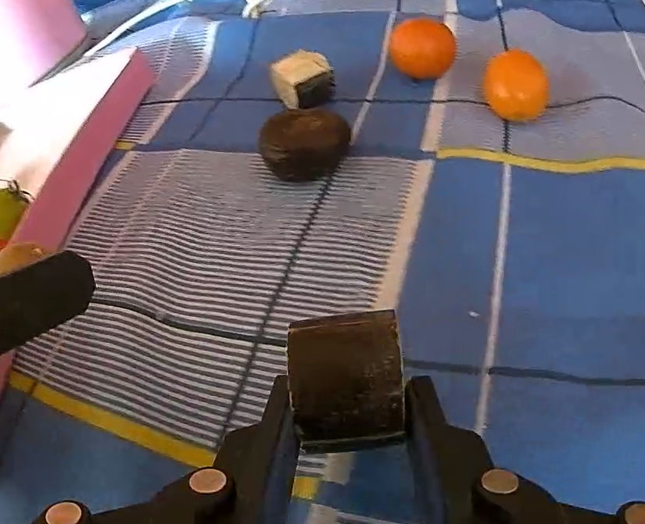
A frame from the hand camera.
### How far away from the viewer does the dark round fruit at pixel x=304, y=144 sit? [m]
Approximately 0.212 m

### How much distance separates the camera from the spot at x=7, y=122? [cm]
Approximately 35.6 cm

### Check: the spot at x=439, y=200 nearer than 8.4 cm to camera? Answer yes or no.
No

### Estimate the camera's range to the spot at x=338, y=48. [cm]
Approximately 29.5 cm

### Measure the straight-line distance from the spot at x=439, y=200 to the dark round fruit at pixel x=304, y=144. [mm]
Approximately 65 mm

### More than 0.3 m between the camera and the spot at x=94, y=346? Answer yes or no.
No

